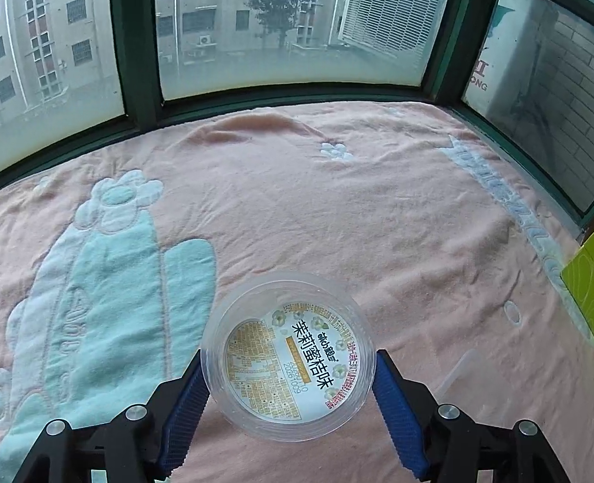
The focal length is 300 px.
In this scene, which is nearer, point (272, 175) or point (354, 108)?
point (272, 175)

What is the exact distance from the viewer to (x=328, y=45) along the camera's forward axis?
438mm

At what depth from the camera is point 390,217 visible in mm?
283

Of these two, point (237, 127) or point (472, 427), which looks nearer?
point (472, 427)

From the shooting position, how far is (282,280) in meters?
0.13

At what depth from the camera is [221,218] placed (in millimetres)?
257

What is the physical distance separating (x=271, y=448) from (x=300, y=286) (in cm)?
10.2

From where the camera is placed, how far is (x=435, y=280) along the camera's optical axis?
0.24 meters

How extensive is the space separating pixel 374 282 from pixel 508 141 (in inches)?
22.09

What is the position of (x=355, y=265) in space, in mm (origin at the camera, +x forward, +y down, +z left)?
(239, 19, -48)

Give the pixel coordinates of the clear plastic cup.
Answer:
[287,359]

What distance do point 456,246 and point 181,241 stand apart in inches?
10.22

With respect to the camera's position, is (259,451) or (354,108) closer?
(259,451)

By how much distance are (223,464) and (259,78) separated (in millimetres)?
501

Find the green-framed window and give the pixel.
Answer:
(142, 73)

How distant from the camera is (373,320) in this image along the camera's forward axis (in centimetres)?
20.6

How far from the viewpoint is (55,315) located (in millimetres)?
175

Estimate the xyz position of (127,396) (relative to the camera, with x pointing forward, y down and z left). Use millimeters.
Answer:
(147, 96, 109)

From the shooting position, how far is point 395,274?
23.6 centimetres

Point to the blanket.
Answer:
(338, 221)
